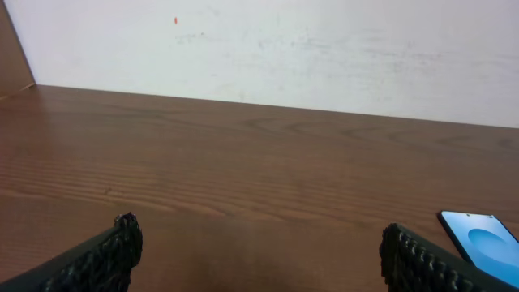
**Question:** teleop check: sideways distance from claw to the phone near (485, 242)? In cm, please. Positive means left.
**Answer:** -26.1

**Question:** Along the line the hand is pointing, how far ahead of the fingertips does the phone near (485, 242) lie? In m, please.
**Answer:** 0.153

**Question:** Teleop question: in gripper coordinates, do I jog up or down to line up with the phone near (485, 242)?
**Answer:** down

